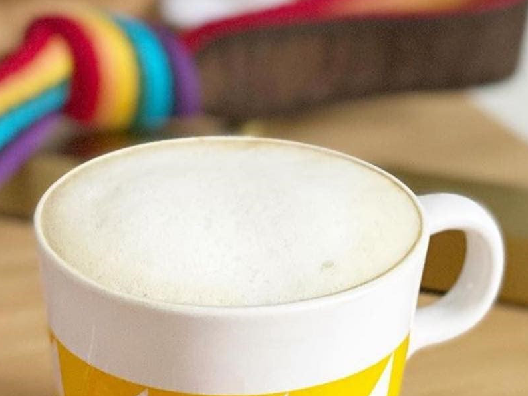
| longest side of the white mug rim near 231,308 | 3.5 inches. |
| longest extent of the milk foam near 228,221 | 3.5 inches. |
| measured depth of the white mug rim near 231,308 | 15.9 inches. |
